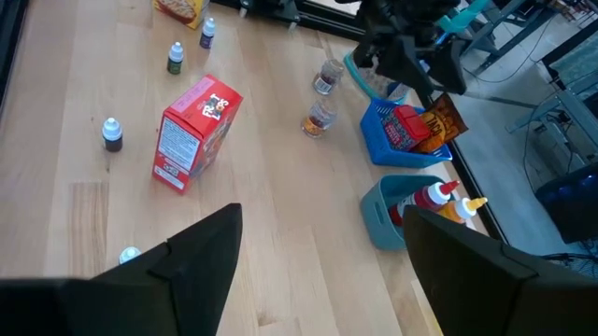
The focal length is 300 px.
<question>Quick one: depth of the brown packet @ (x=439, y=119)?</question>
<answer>51.5 centimeters</answer>
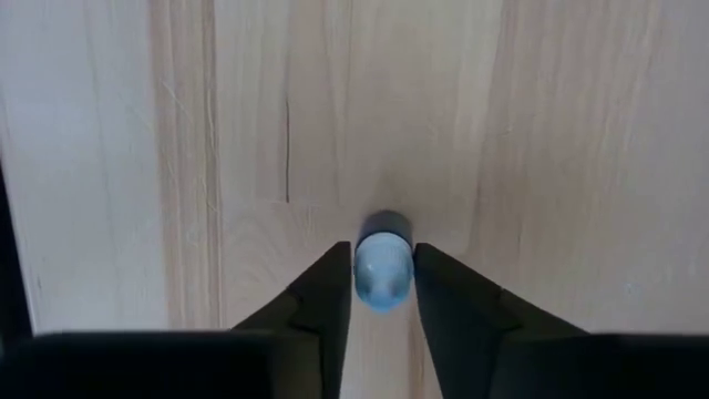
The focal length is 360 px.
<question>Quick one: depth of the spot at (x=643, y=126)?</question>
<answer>11.4 centimeters</answer>
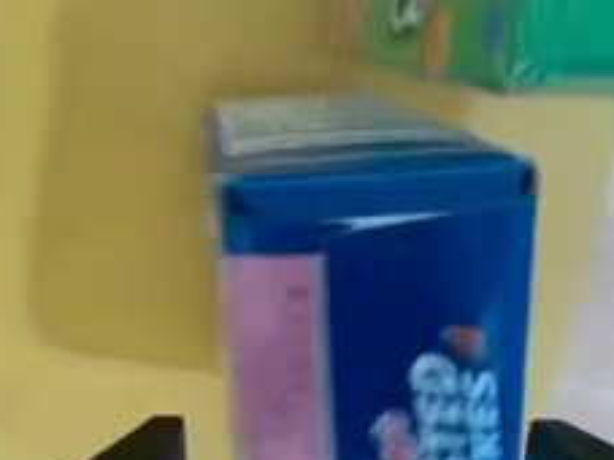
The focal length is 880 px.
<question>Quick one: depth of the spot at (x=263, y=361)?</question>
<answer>10.6 centimeters</answer>
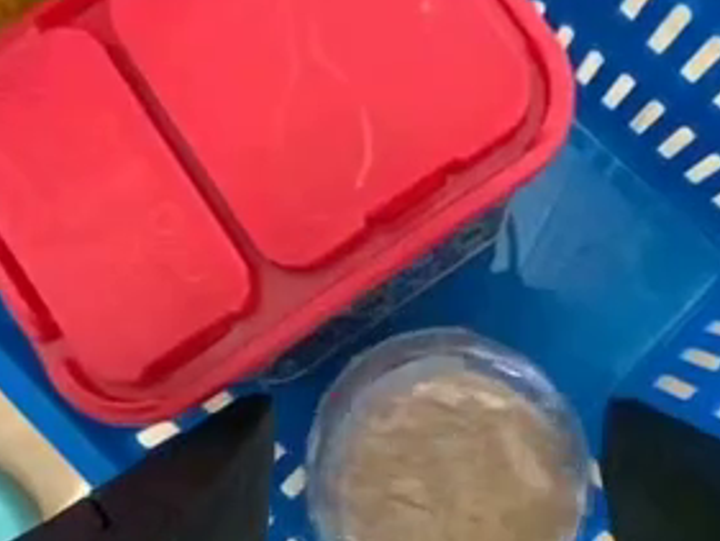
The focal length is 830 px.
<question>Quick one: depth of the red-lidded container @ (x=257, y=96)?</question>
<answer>8.9 centimeters</answer>
